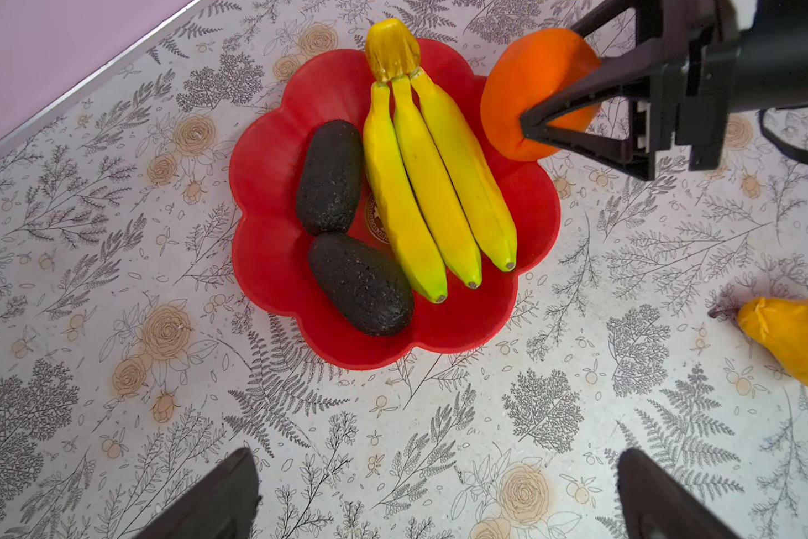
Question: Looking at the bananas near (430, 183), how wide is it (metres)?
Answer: Around 0.090m.

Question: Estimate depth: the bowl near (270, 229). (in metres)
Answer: Around 0.295m.

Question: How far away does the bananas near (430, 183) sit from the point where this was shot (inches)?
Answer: Around 11.5in.

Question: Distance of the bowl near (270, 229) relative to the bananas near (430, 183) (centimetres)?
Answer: Around 13.2cm.

